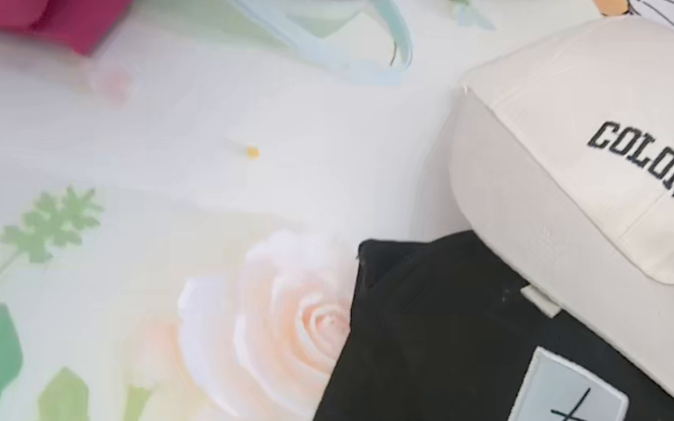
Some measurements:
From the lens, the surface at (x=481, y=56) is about 0.354 m away.
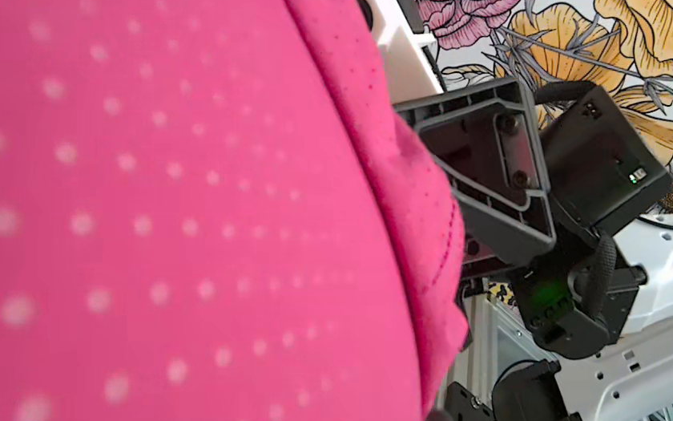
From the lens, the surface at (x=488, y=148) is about 0.208 m away.
